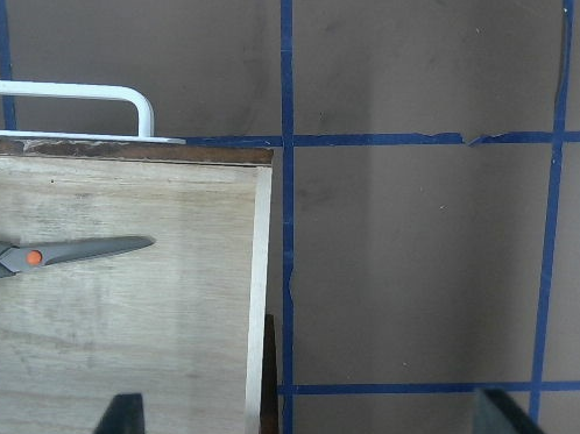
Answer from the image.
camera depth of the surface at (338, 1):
17.7 in
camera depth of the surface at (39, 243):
13.7 in
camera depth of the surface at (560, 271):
20.0 in
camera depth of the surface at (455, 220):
19.4 in
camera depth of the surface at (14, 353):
14.0 in
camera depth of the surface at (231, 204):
14.0 in
